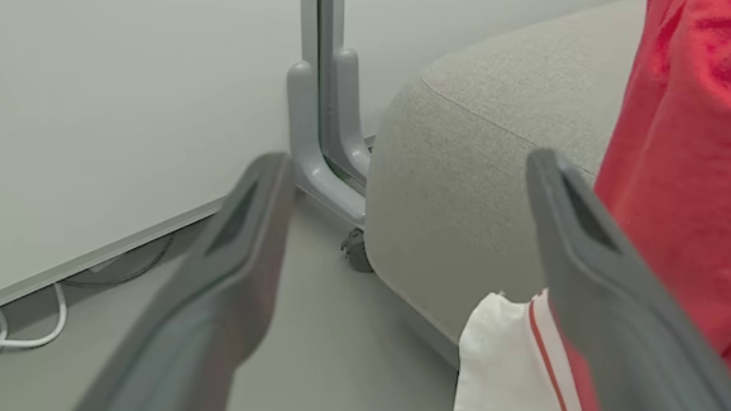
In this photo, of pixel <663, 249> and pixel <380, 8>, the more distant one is pixel <380, 8>.
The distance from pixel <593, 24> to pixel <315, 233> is 48.9 centimeters.
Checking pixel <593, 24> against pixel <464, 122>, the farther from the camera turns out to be pixel <593, 24>.
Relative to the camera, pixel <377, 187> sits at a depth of 63.3 centimeters.
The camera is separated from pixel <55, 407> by 69.3 centimeters.
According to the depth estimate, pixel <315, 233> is 91.8 centimeters from the camera.
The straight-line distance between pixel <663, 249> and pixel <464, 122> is 35.8 centimeters.
